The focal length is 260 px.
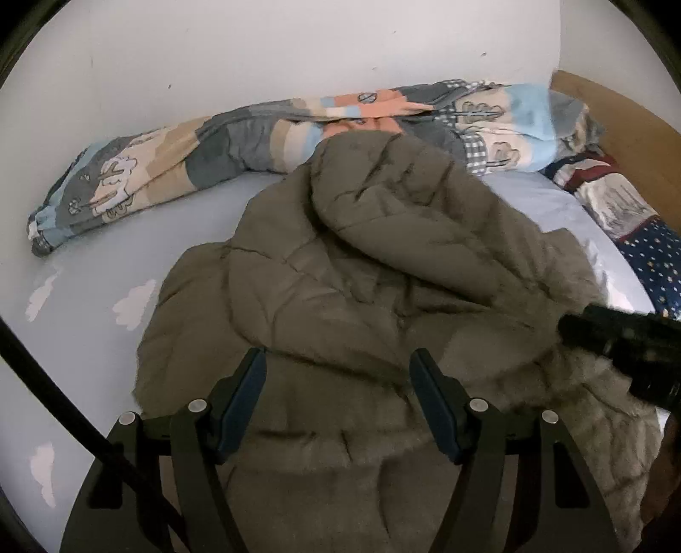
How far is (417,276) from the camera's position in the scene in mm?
158

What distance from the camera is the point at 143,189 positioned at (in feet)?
1.345

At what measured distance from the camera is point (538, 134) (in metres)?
0.398

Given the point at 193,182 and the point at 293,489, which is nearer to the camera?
the point at 293,489

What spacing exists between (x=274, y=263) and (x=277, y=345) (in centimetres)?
5.7

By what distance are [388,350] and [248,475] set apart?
4.69 inches

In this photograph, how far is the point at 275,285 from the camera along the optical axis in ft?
0.534

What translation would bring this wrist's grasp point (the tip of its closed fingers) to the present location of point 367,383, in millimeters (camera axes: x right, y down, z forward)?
(15, 18, 2)

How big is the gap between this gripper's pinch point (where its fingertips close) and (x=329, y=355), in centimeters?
0.9

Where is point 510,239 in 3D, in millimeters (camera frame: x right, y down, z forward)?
(139, -36, 179)

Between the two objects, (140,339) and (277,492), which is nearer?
(277,492)

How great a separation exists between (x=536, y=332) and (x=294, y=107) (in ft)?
1.773

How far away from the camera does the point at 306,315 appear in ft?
0.488

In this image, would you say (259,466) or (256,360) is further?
(259,466)

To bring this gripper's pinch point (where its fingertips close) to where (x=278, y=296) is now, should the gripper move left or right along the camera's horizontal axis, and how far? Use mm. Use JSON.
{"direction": "left", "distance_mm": 37}

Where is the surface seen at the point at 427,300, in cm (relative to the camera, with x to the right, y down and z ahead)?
(5.2, 1.0, 14.9)

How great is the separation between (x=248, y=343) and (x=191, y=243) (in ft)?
0.914

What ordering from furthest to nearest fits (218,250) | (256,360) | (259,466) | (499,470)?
(218,250) → (259,466) → (256,360) → (499,470)

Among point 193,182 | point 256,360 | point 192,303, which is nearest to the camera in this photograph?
point 256,360

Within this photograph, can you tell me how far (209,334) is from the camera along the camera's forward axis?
158 mm

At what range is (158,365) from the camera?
14.8 centimetres

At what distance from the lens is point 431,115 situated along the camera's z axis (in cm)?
48.8

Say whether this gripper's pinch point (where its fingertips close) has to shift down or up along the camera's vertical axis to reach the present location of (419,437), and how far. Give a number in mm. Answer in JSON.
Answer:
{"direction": "down", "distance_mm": 57}

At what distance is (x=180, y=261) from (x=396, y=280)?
0.199 m

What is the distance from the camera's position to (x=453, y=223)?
0.175 meters

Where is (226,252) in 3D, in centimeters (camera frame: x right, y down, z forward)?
(-10.0, -2.8, 21.7)

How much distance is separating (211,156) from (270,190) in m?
0.327
